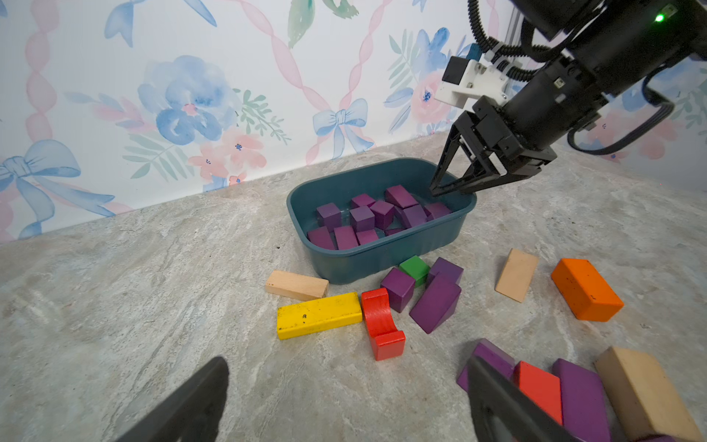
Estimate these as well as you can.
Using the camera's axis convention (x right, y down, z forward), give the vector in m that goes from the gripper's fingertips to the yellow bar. (-0.017, 0.037, 0.169)
